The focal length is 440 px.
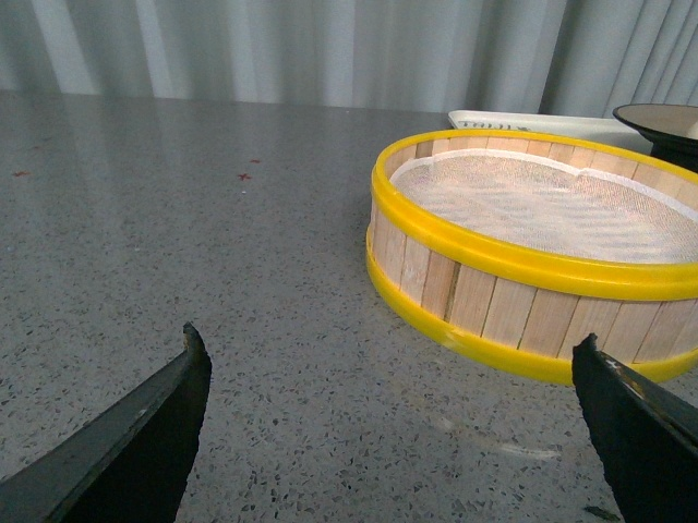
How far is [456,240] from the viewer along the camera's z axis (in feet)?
0.653

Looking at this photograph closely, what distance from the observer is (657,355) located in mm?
202

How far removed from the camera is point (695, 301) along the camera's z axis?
187mm

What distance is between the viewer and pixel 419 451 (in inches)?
6.86

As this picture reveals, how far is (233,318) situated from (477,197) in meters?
0.202

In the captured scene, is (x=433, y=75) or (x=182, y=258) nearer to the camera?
(x=182, y=258)

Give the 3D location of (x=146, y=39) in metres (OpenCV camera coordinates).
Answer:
(-0.306, -0.347, 0.654)

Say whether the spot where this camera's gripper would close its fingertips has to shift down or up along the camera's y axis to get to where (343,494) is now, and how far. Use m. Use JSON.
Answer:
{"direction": "down", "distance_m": 0.061}

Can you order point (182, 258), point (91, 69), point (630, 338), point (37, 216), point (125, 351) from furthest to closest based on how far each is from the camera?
1. point (91, 69)
2. point (37, 216)
3. point (182, 258)
4. point (125, 351)
5. point (630, 338)

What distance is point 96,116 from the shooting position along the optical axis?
60.4 cm

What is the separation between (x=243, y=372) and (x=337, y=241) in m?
0.141

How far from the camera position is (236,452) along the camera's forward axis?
0.170 meters

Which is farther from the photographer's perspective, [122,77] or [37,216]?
[122,77]

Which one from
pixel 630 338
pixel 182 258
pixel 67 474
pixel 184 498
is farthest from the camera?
pixel 182 258

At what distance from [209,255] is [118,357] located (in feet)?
0.336

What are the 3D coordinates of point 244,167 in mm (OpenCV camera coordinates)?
(-107, -104, 447)

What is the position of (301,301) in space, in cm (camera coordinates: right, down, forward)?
(-2.8, 1.9, 25.6)

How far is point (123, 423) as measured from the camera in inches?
2.81

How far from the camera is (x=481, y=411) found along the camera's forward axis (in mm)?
193

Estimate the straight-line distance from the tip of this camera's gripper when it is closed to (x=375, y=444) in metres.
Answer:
0.090

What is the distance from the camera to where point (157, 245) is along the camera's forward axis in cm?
30.3

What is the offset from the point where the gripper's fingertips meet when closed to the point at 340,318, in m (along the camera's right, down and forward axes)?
(-0.013, 0.007, 0.142)

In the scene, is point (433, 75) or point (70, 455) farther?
point (433, 75)

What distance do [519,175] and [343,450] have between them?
28.0 cm

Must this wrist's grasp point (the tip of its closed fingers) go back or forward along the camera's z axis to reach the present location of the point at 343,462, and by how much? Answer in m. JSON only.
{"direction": "forward", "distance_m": 0.067}

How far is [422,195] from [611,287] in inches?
6.51

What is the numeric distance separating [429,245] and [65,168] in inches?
15.43
